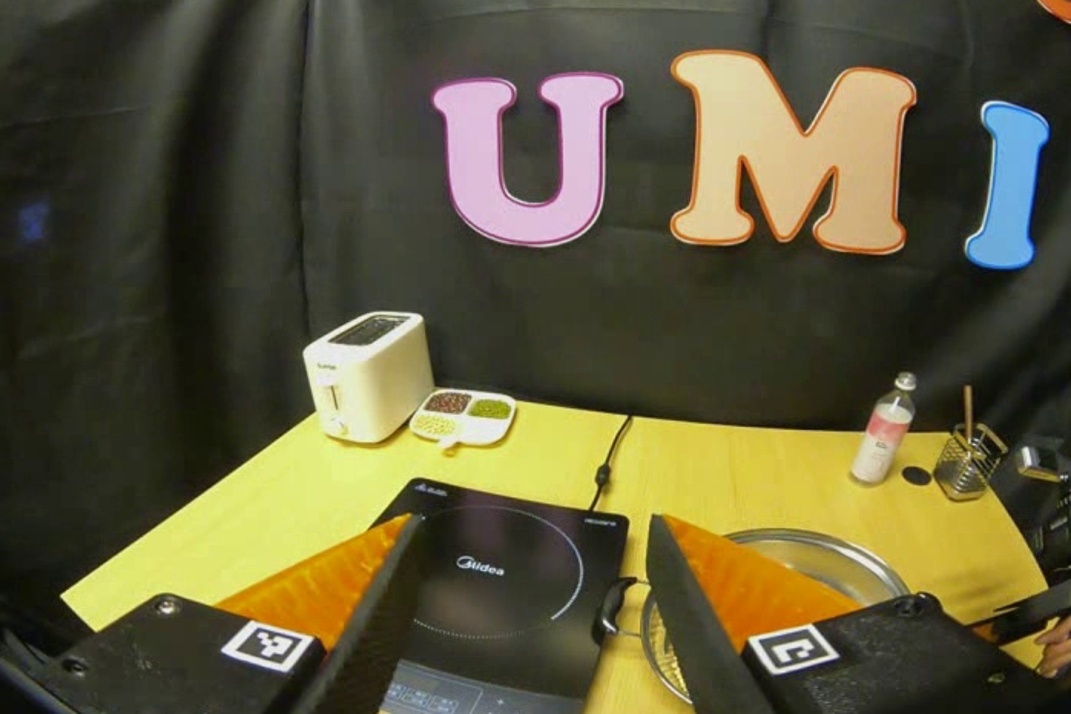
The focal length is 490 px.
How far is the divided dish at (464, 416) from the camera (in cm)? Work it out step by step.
Physical size ≈ 15.5 cm
Edge pixels: (413, 418), (513, 418)
Apparent size = 513 - 413 = 100 px
Distance = focal length * physical size / apparent size = 490 * 15.5 / 100 = 76.0 cm
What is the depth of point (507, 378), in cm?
82.5
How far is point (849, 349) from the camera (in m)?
0.64
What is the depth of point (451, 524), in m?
0.46
